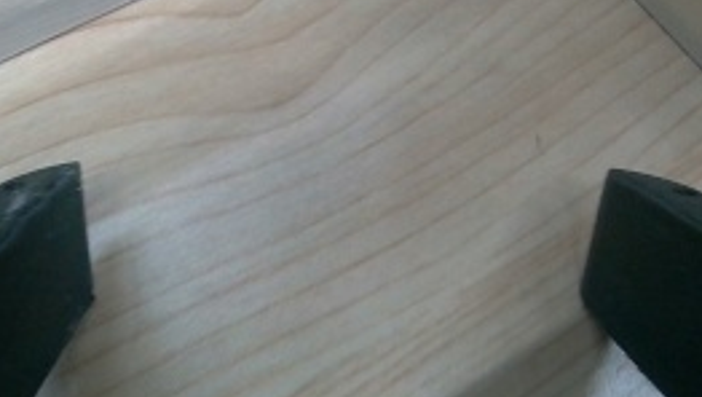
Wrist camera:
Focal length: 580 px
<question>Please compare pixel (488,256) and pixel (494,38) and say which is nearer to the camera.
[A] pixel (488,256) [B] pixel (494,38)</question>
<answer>[A]</answer>
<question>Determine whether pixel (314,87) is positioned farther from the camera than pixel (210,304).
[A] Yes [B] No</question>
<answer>[A]</answer>
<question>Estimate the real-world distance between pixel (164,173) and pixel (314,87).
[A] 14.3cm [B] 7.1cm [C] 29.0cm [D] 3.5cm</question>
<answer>[D]</answer>
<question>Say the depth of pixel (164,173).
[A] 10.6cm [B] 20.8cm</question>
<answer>[A]</answer>
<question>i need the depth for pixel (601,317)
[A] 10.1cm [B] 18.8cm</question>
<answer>[A]</answer>
